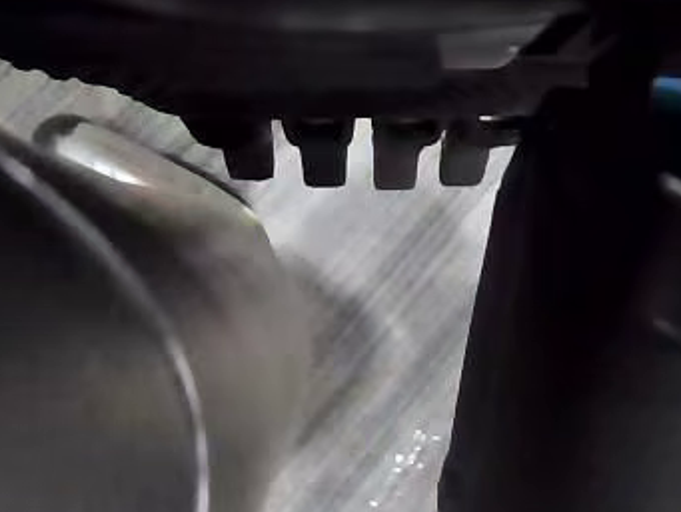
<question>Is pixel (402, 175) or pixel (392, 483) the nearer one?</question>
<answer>pixel (402, 175)</answer>
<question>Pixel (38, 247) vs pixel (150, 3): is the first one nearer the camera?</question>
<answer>No</answer>
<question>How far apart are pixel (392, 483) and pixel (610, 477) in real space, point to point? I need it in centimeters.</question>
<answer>63.5</answer>
